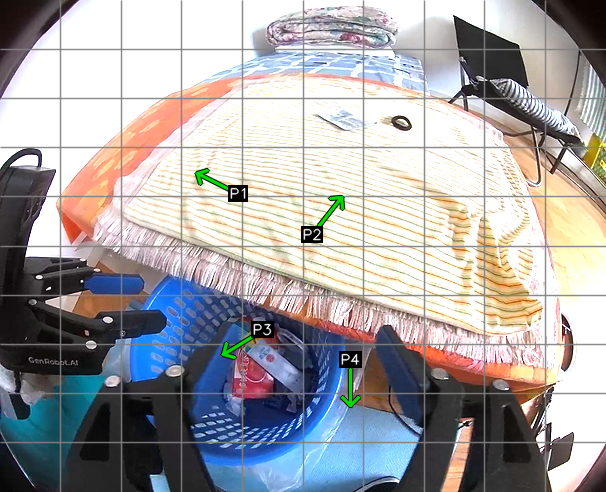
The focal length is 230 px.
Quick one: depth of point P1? 10.4 inches
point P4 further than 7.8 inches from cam yes
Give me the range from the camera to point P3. 3.6 inches
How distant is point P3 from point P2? 7.2 inches
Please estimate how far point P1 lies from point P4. 18.4 inches
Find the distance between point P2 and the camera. 8.8 inches
